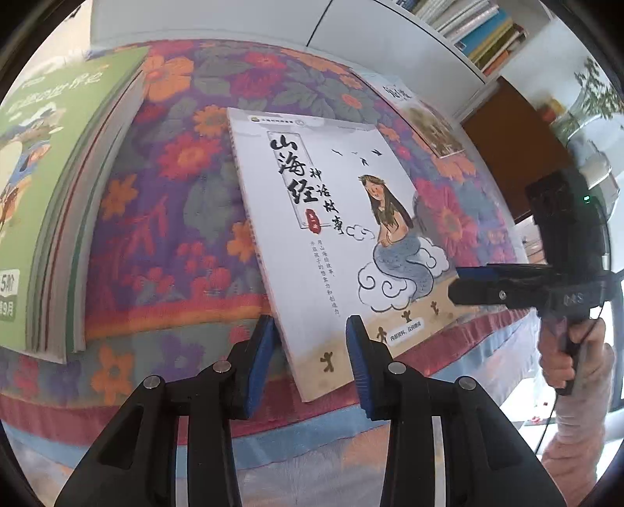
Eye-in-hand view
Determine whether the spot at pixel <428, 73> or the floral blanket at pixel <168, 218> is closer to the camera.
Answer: floral blanket at pixel <168, 218>
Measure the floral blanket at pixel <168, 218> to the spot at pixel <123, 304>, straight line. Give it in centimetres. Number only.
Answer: 6
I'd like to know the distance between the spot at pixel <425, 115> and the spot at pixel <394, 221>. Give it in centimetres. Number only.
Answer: 34
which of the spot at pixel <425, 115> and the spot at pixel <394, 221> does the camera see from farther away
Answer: spot at pixel <425, 115>
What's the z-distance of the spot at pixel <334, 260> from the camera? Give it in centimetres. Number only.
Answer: 15
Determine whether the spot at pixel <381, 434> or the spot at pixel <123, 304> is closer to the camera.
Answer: spot at pixel <123, 304>
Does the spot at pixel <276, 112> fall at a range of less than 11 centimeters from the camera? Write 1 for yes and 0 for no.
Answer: 0
